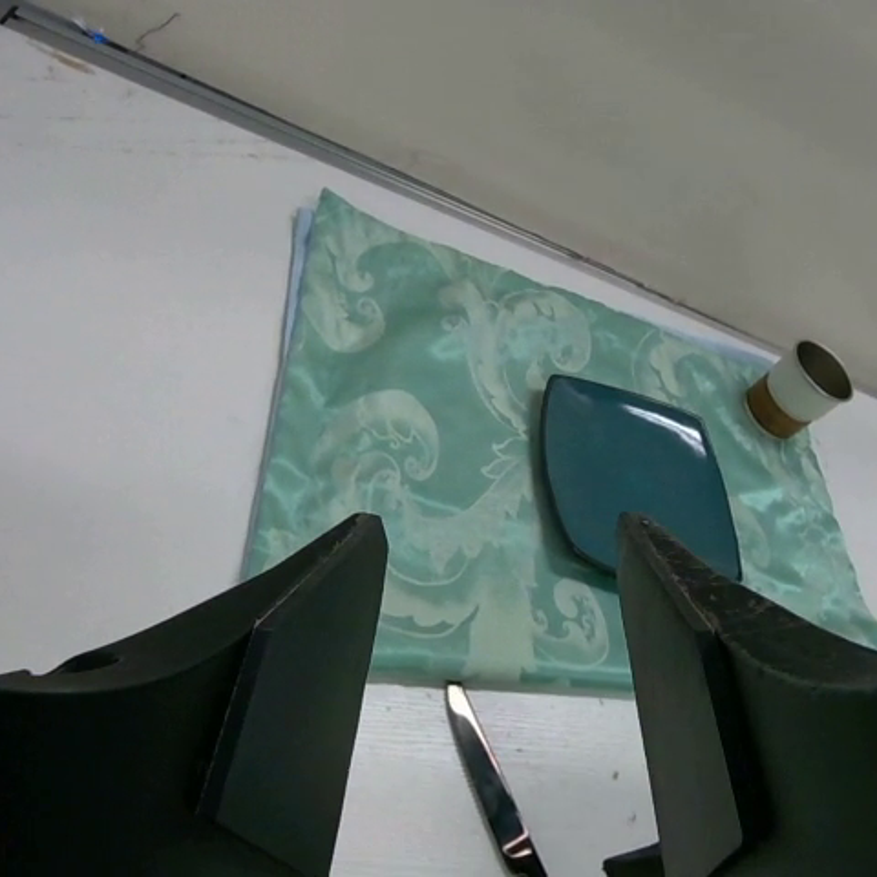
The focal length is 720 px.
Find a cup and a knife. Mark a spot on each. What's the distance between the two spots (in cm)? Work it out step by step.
Cup: pixel (804, 384), depth ≈ 68.9 cm
Knife: pixel (496, 803), depth ≈ 41.1 cm
Difference across the image ≈ 39.2 cm
Depth difference = 68.9 - 41.1 = 27.8 cm
Straight-line distance = √(difference across the image² + depth difference²) = √(39.2² + 27.8²) = 48.1 cm
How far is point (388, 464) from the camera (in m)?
0.490
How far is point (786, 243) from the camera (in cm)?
77.0
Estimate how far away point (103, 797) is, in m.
0.056
